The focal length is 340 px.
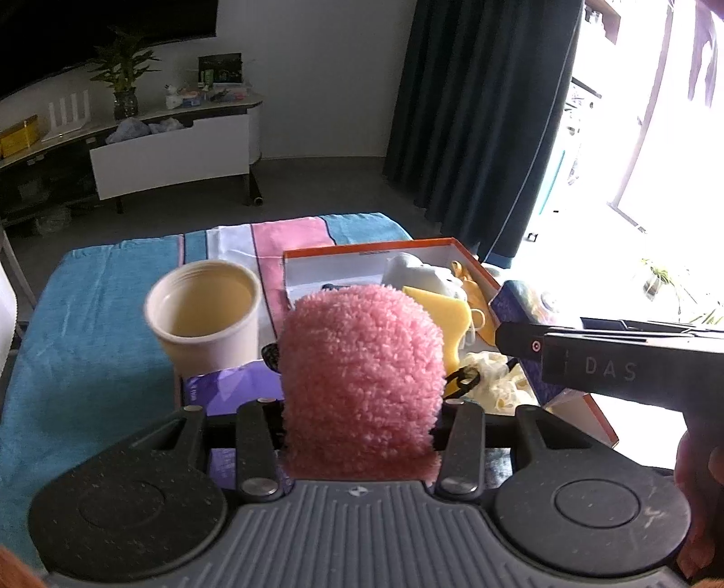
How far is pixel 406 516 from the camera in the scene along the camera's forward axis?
0.052 m

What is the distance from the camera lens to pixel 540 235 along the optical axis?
142.9 centimetres

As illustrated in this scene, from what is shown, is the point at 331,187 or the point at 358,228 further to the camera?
the point at 331,187

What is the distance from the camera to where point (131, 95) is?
871 millimetres

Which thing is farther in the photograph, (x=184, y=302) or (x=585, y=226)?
(x=585, y=226)

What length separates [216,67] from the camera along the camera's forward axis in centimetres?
103.7

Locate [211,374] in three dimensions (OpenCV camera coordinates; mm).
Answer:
(-102, 45, 210)

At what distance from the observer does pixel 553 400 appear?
13.4 cm

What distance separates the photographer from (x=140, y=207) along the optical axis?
1201 mm

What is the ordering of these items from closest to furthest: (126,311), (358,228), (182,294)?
(182,294) < (126,311) < (358,228)

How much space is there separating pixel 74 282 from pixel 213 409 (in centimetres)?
35.5

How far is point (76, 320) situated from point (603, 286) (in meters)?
1.765

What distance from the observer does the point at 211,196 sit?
131.4 cm

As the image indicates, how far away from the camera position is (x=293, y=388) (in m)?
0.095

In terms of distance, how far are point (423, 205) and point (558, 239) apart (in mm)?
768

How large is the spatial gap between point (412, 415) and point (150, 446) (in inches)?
2.90

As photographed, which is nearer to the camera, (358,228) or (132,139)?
(358,228)

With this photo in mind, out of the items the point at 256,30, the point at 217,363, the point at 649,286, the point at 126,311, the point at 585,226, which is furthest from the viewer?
the point at 585,226

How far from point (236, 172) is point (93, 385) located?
1.040 meters

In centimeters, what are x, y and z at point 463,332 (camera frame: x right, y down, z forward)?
(9.1, 2.2, 29.4)

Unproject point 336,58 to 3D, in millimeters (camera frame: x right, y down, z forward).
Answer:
(-117, -1157, 1246)

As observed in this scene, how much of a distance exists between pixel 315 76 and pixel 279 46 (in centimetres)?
23.6

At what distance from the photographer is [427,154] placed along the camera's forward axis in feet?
4.495
